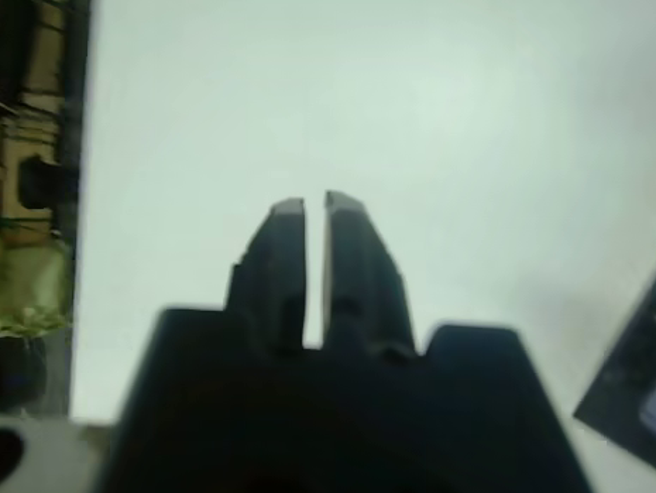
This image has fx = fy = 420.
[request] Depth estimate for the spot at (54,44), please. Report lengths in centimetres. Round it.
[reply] It's roughly 182 centimetres from the lens.
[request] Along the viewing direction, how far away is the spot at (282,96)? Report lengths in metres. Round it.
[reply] The spot at (282,96) sits about 0.27 metres away.
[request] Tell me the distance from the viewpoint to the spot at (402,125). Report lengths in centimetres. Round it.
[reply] 22 centimetres.
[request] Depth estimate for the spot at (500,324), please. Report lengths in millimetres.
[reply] About 194 millimetres.
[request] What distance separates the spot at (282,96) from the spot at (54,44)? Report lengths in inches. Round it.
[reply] ~84 inches
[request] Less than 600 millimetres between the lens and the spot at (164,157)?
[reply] Yes
